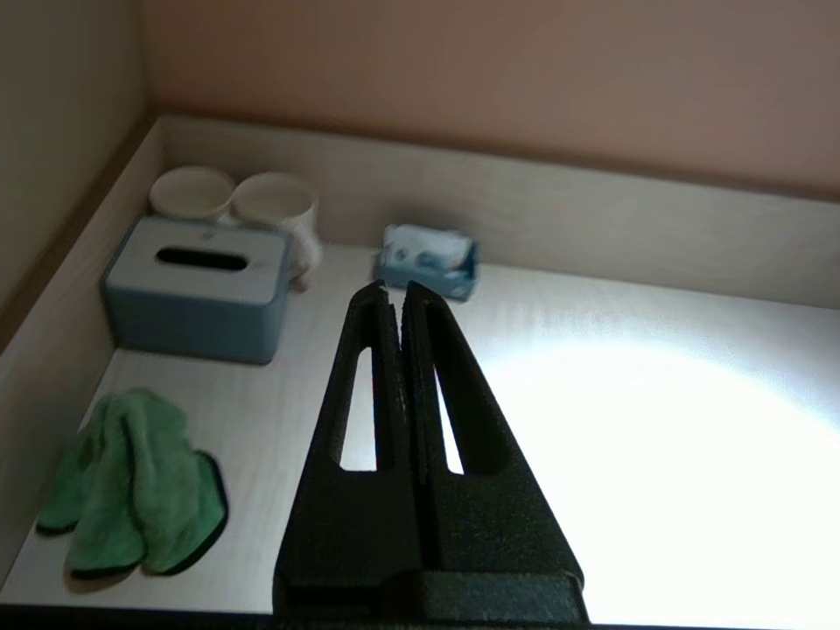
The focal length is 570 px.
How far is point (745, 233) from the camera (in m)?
0.678
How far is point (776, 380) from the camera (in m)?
0.650
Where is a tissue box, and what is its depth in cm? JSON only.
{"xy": [197, 274], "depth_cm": 53.8}
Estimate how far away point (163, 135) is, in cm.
63.4
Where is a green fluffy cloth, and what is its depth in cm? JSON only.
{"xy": [138, 500], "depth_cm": 41.6}
